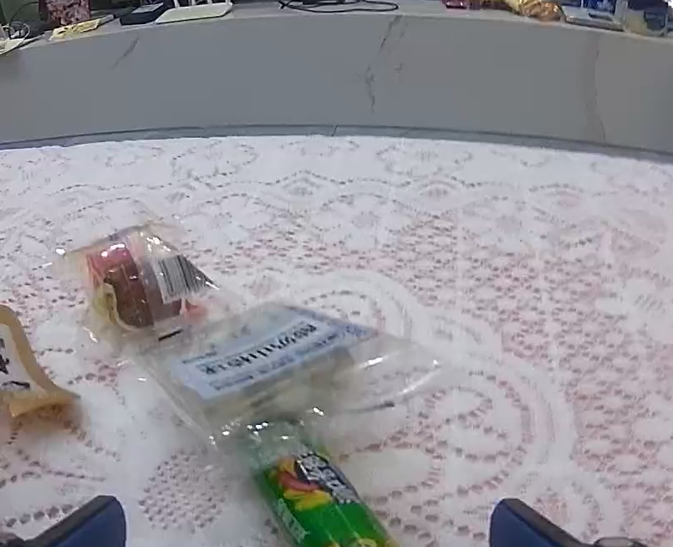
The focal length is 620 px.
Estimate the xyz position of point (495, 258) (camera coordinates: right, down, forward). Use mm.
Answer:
(73, -8, 283)

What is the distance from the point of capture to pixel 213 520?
17.2cm

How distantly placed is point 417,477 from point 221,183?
240mm

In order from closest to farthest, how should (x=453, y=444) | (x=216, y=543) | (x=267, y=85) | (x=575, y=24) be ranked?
(x=216, y=543)
(x=453, y=444)
(x=575, y=24)
(x=267, y=85)

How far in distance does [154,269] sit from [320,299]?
70mm

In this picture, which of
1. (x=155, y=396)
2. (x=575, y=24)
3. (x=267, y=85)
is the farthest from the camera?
(x=267, y=85)

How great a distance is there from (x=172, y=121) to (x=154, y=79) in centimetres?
13.1

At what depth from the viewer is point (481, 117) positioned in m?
1.50

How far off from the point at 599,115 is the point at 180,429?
1.48 meters

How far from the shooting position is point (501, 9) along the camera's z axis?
1.45 meters

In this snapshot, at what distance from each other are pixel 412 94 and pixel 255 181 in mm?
1223

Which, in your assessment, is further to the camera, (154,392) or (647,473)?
(154,392)

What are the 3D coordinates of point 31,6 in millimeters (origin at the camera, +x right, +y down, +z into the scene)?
(-980, -913, 1767)

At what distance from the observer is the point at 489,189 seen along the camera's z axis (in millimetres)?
344

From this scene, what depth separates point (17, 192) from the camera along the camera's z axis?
1.298 feet

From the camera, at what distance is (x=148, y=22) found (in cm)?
152.4

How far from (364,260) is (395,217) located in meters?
0.04

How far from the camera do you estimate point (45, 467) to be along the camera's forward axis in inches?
7.51

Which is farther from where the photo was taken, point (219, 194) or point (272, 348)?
point (219, 194)

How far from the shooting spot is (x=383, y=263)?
0.931 feet

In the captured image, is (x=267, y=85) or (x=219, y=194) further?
(x=267, y=85)

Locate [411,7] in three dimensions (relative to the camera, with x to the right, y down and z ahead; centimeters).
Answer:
(19.0, -67.1, 147.1)

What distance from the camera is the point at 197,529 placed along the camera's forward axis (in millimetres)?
170
